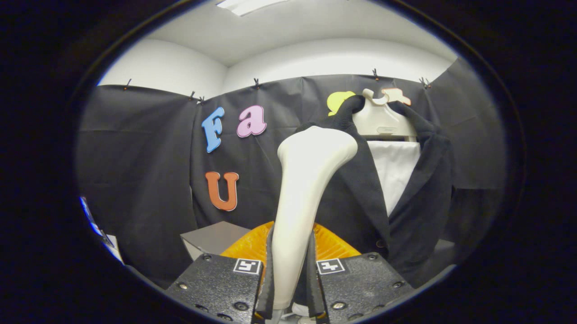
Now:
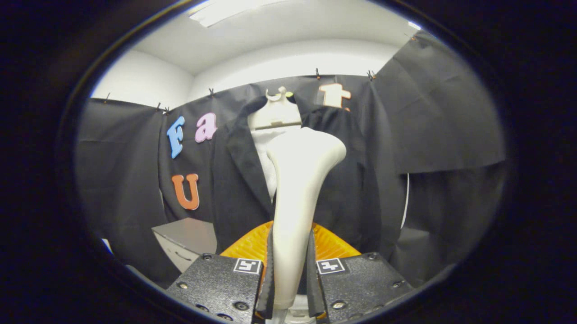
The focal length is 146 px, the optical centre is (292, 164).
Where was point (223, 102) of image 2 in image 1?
[271, 94]
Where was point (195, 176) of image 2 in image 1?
[235, 175]
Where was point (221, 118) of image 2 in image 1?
[270, 112]
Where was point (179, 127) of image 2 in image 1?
[217, 119]
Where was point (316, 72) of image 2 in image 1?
[374, 72]
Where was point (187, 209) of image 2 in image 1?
[221, 209]
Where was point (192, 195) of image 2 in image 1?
[229, 196]
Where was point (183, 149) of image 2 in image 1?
[221, 144]
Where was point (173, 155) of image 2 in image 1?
[208, 150]
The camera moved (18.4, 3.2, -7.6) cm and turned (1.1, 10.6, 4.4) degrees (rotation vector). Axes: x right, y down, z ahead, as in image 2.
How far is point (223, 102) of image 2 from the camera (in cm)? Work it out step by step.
Match in image 1: (271, 94)
Lens distortion: too large to triangulate
Depth ≈ 85.2 cm
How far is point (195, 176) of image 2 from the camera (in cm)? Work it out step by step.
Match in image 1: (235, 175)
Lens distortion: too large to triangulate
Depth ≈ 83.3 cm
